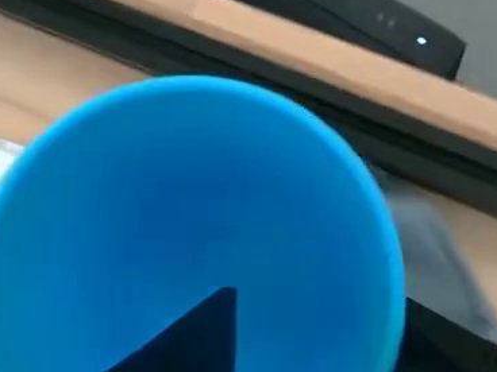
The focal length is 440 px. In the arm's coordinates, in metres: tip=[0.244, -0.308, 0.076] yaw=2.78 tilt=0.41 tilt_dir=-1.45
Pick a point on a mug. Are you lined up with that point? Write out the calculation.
Mug: at (151, 198)
Where the gripper would land: (314, 298)
Offset right in the image ≈ -0.041 m
Offset up in the image ≈ 0.026 m
Image right, in the arm's axes = (cos(yaw), sin(yaw)) = (cos(2.78), sin(2.78)) = (-0.935, 0.354)
Image up, in the arm's axes = (-sin(yaw), cos(yaw)) = (-0.354, -0.935)
Move = offset right × image right + offset up × image up = -0.041 × (-0.935, 0.354) + 0.026 × (-0.354, -0.935) = (0.029, -0.039) m
New position = tip + move = (0.244, -0.308) + (0.029, -0.039) = (0.273, -0.347) m
Length of the move = √(0.029² + (-0.039)²) = 0.049 m
Lined up (within 0.02 m)? 0.049 ≥ 0.02, so no
